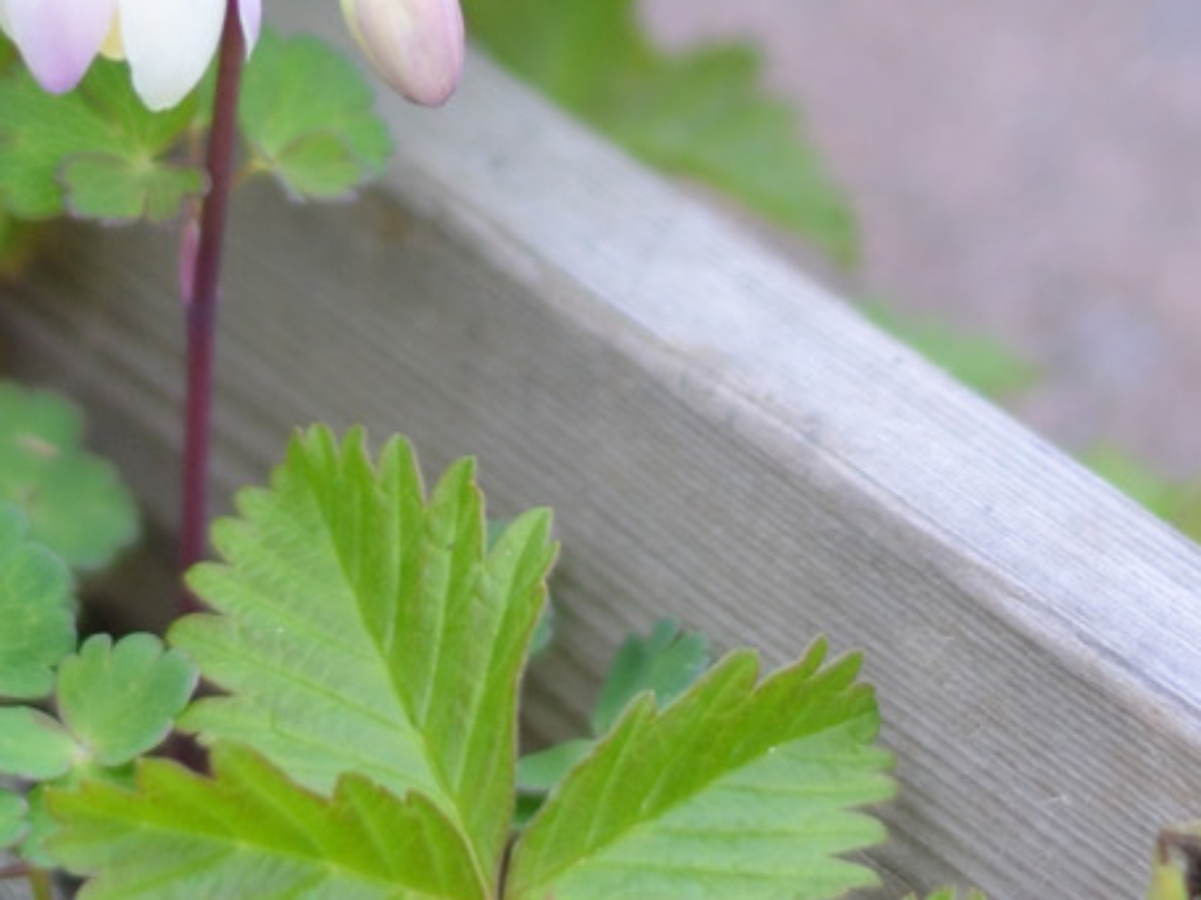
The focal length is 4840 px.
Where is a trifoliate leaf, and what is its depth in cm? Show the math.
Pixel: (372, 627)
Edge pixels: (272, 469), (507, 832)
Size in pixels = √((507 − 272)² + (832 − 469)²) = 432 px
True size ≈ 4.3 cm
Depth = focal length × true size ÷ size in pixels = 4840 × 4.3 ÷ 432 = 48.2 cm
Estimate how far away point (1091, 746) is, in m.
0.482
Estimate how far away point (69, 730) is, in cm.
50.1
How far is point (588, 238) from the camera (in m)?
0.540
